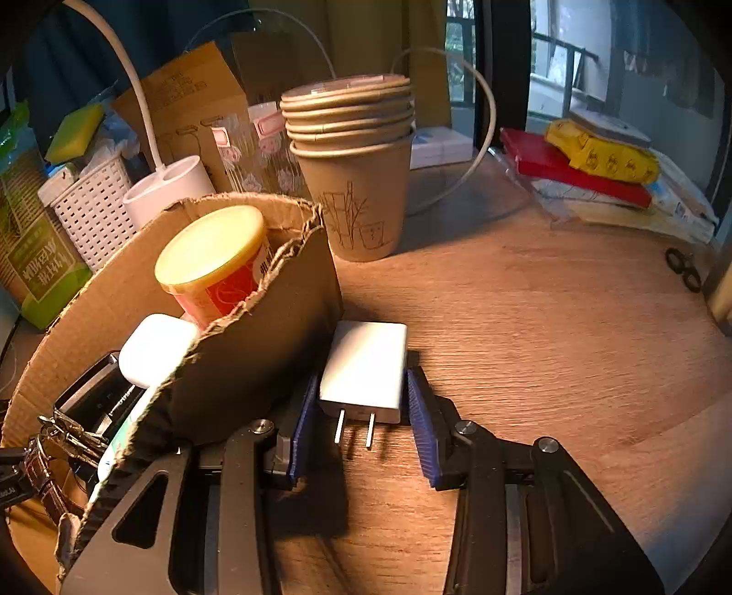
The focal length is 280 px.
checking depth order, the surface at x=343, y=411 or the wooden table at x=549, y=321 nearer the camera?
The surface at x=343, y=411 is nearer the lens.

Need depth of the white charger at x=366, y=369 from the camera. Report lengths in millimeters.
I'd estimate 114 mm.

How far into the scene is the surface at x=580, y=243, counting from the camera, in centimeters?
Roughly 17.9 cm.

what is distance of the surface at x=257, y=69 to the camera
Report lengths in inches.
Close to 6.8 in.

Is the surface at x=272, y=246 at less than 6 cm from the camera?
no

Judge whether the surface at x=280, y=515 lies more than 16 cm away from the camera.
no

